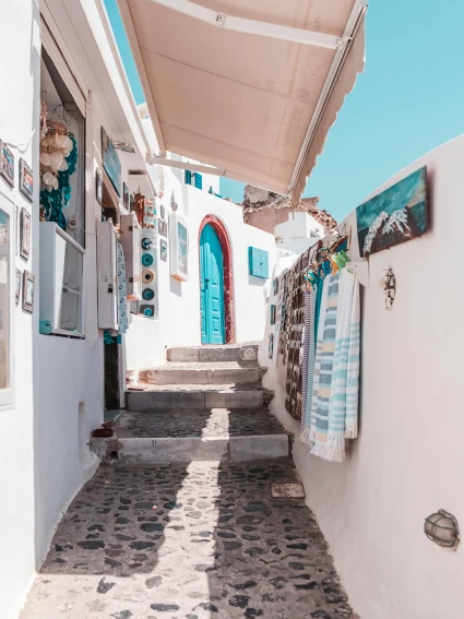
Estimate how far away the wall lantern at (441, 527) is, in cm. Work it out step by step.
Endpoints: (442, 509), (442, 548)
Physical size ≈ 13.6 cm
Size in the image = 548 - 509 = 39 px
Focal length ≈ 570 px
Depth = focal length * physical size / size in the image = 570 * 13.6 / 39 = 198.8 cm
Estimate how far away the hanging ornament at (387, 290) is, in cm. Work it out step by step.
Endpoints: (388, 267), (388, 310)
Physical size ≈ 19.5 cm
Size in the image = 310 - 267 = 43 px
Depth = focal length * physical size / size in the image = 570 * 19.5 / 43 = 258.5 cm
